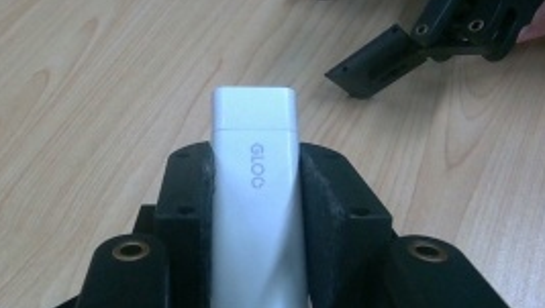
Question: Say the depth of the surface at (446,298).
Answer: 2.5 inches.

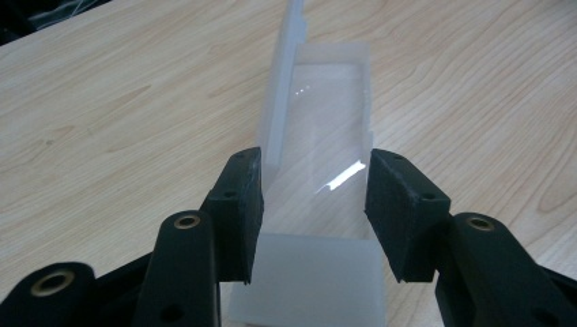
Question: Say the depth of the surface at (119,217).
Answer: 7.9 inches.

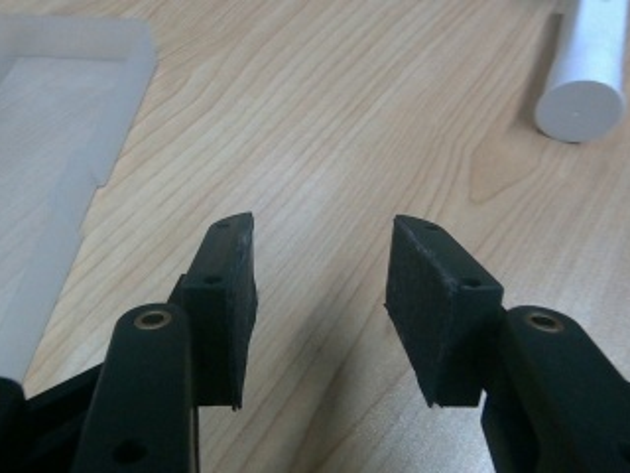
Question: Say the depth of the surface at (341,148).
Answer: 6.6 inches.

